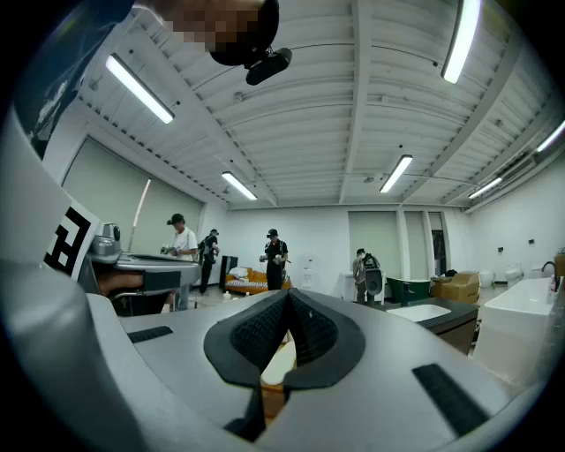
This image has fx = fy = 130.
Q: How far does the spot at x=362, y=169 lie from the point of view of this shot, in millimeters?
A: I'd estimate 2296 mm.
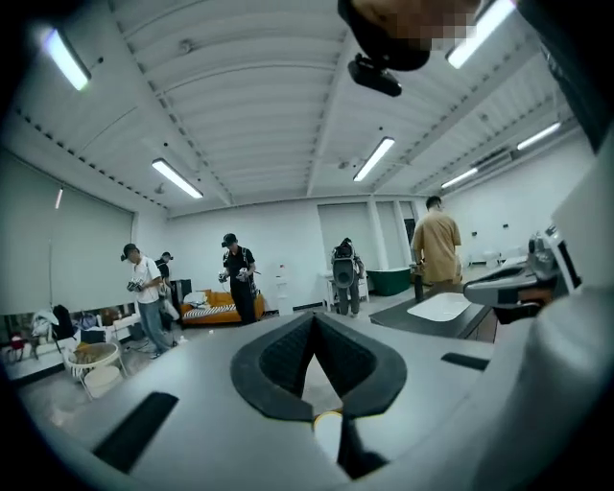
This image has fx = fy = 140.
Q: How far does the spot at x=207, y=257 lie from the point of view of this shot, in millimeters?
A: I'd estimate 2873 mm.
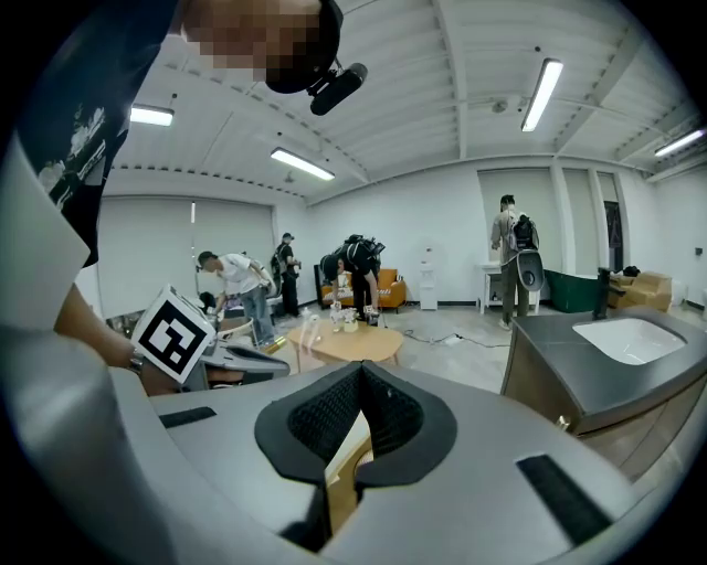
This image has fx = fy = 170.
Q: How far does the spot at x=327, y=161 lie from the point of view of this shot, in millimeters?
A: I'd estimate 2478 mm.
